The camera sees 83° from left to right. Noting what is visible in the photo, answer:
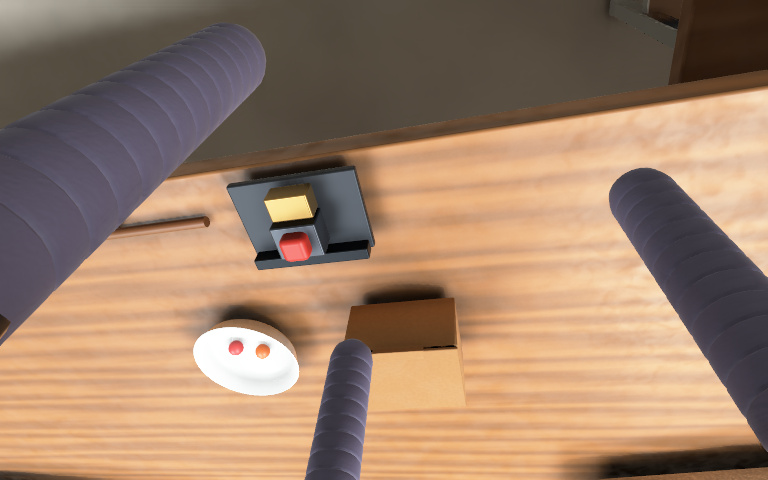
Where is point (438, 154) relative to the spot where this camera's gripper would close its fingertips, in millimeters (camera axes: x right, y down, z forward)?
(59, -97, 396)

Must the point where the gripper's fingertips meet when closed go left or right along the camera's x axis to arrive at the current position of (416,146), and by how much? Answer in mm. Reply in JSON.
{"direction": "right", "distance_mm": 32}

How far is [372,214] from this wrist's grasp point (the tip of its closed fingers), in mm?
458

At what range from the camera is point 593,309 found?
2.185ft

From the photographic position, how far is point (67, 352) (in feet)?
2.785

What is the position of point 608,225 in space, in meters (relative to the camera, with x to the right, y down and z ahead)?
(0.296, -0.019, 0.576)

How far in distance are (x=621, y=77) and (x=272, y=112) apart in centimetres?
100.6

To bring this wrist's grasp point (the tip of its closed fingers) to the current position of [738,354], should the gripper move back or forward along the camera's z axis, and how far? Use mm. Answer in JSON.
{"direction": "back", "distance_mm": 67}

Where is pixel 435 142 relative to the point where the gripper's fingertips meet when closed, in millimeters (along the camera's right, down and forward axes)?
(54, -110, 387)

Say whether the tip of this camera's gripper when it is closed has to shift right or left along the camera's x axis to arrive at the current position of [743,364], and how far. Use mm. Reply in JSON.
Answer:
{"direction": "right", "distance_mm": 52}

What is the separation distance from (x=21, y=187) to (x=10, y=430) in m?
1.419

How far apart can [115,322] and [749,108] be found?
0.974 meters

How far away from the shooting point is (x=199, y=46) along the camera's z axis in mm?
85

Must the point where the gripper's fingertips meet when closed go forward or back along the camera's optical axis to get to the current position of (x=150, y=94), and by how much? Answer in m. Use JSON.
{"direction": "back", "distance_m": 0.074}

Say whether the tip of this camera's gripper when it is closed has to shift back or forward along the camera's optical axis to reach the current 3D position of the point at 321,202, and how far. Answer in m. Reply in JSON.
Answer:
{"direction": "forward", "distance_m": 0.414}

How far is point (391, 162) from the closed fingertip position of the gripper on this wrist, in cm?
41.7

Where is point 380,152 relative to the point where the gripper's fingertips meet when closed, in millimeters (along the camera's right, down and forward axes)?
(-12, -101, 401)

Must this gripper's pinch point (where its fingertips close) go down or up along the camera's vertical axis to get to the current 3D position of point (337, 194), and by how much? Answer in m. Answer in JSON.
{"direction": "up", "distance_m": 0.049}

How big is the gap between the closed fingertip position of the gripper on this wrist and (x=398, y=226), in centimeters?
46.5

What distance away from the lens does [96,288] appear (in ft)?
2.404
